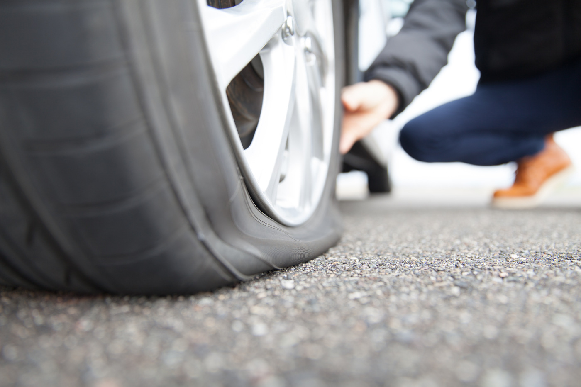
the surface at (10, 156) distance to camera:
0.394 m
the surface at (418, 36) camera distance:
0.879 m
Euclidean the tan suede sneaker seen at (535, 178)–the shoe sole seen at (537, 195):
0.047 m
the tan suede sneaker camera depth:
1.173 m
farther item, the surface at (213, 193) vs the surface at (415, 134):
The surface at (415, 134)
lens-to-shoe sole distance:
1.169 m
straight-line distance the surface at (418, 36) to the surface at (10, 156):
0.741 m
